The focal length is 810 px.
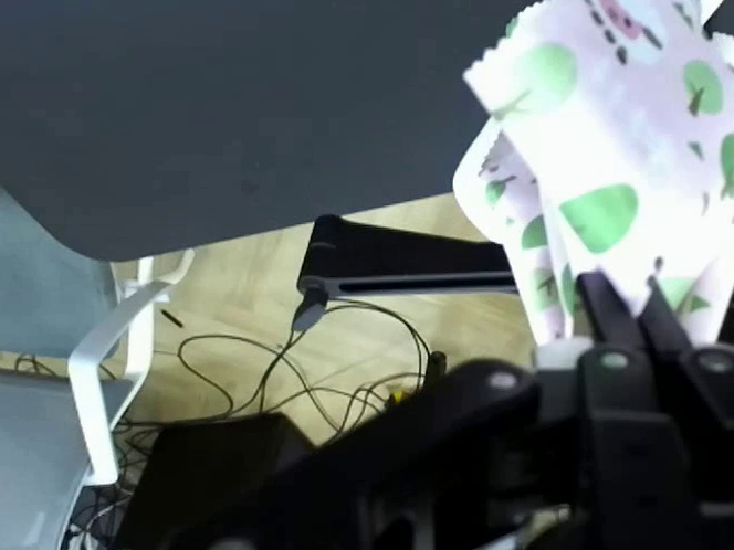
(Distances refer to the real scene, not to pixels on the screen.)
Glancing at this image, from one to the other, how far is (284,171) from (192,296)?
1.642 m

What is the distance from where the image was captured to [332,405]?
8.478 feet

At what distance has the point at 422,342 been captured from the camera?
2220 mm

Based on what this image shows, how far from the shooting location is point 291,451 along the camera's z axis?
2.619 m

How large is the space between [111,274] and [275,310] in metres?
0.832

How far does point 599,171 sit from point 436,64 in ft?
1.534

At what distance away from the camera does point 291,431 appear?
265.7 centimetres

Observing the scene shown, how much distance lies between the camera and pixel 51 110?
714mm

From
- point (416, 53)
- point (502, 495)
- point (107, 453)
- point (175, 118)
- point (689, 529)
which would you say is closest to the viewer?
point (689, 529)

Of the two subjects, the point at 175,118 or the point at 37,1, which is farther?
the point at 175,118

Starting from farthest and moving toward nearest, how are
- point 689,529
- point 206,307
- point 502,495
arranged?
point 206,307 → point 502,495 → point 689,529

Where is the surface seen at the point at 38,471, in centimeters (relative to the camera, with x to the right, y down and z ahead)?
(-56.3, 33.9, 151.8)

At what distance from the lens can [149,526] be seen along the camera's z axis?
103.47 inches

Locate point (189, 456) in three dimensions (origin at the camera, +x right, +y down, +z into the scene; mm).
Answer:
(-556, 579, 2726)

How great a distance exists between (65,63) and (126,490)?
8.031 ft

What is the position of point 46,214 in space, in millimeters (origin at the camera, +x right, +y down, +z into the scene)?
(-301, -59, 820)

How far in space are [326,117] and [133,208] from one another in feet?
0.765

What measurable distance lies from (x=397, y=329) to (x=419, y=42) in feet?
5.495

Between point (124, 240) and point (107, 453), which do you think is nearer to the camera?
point (124, 240)

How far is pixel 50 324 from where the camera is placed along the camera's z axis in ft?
5.112

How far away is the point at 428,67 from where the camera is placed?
1.982ft

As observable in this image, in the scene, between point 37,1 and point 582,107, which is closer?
point 582,107

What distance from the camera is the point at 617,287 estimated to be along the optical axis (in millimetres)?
154
